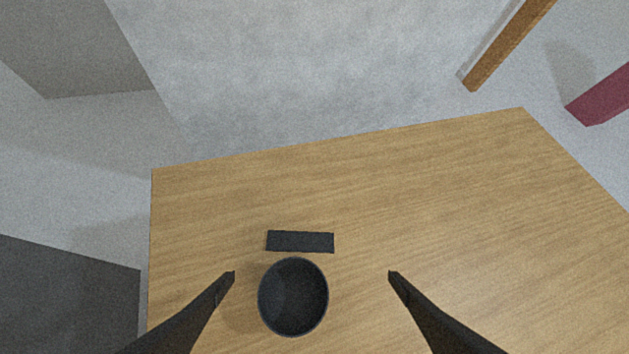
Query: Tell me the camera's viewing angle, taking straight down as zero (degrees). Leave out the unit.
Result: 31
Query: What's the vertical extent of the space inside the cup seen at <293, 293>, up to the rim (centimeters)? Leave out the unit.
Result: 6.0
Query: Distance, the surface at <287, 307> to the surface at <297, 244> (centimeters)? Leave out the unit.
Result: 8.6
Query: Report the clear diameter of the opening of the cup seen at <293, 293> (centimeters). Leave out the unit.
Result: 8.2
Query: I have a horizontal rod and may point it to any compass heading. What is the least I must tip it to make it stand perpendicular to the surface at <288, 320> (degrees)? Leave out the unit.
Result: 90
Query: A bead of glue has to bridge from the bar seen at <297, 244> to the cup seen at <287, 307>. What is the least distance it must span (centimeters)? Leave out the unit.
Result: 2.0
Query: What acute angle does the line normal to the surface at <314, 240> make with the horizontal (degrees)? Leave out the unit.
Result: 90
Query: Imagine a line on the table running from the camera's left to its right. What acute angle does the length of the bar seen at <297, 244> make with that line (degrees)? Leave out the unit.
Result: 0
